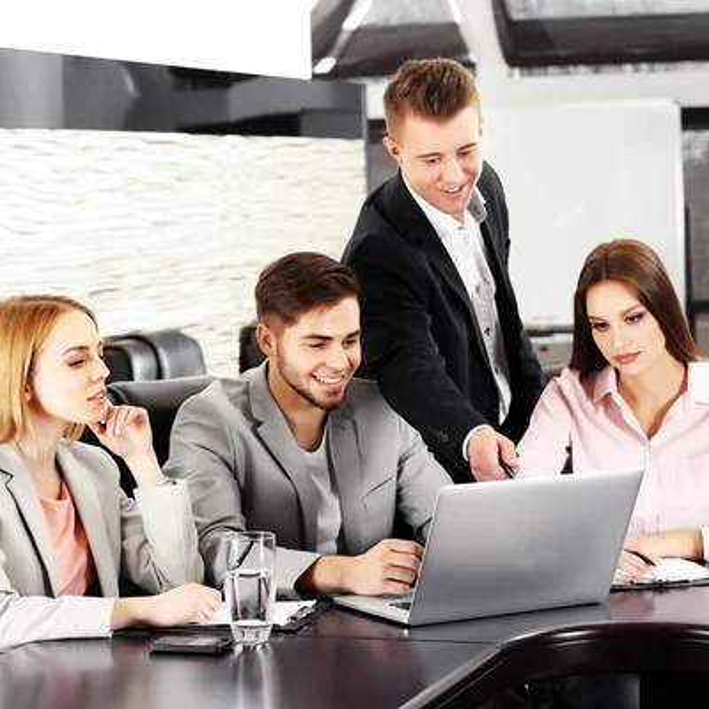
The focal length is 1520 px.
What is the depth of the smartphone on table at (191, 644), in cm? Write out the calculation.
Edges: (150, 645), (232, 645)
Actual span: about 11.4 cm
Span in the image = 232 - 150 = 82 px
Depth = focal length * actual span / span in the image = 1520 * 11.4 / 82 = 211.3 cm
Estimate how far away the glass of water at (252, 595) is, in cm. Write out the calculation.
Edges: (250, 531), (250, 645)
Actual span: about 16.0 cm
Span in the image = 645 - 531 = 114 px
Depth = focal length * actual span / span in the image = 1520 * 16.0 / 114 = 213.3 cm
